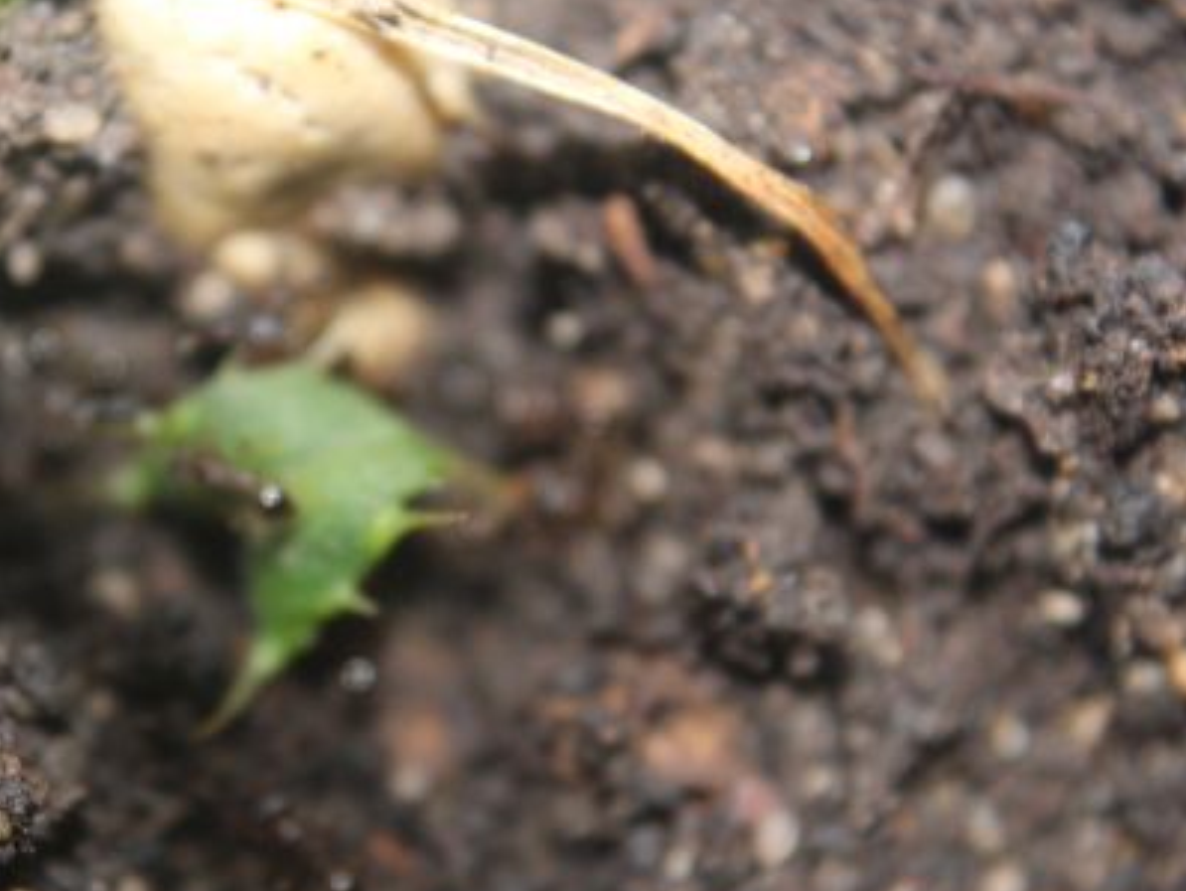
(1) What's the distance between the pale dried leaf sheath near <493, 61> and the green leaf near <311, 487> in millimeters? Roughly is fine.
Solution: roughly 20 mm
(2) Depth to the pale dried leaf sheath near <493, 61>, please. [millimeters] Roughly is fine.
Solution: roughly 110 mm
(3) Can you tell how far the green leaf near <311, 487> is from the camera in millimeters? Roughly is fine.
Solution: roughly 118 mm
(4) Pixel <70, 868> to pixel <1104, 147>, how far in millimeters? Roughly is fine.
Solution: roughly 52 mm
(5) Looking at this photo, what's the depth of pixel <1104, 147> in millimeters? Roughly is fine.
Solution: roughly 116 mm
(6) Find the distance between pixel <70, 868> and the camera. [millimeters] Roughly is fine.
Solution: roughly 112 mm
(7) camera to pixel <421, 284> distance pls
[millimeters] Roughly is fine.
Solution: roughly 124 mm
